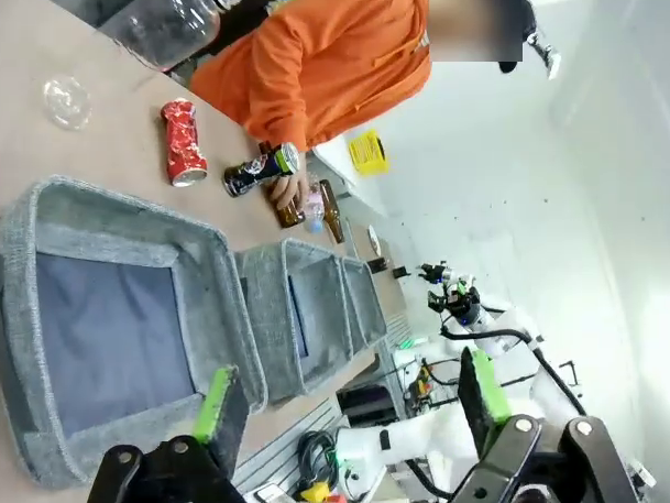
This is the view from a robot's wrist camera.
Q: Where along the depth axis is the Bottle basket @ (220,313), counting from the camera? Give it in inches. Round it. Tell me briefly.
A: The Bottle basket @ (220,313) has a depth from the camera of 18 in.
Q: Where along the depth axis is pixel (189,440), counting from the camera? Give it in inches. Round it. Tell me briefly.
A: Pixel (189,440) has a depth from the camera of 4 in.
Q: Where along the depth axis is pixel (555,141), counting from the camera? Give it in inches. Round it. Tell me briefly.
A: Pixel (555,141) has a depth from the camera of 119 in.
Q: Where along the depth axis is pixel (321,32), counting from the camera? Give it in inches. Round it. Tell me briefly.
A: Pixel (321,32) has a depth from the camera of 30 in.
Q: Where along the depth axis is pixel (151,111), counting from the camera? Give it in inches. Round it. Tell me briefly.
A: Pixel (151,111) has a depth from the camera of 20 in.
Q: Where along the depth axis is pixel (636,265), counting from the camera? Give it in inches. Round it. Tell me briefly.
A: Pixel (636,265) has a depth from the camera of 98 in.
